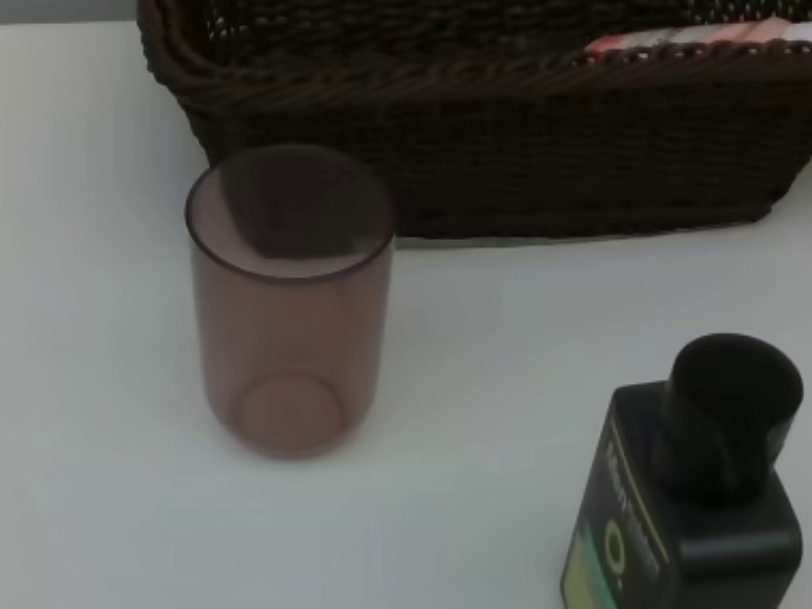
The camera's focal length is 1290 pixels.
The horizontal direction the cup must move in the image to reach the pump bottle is right.
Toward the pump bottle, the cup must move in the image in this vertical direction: down.
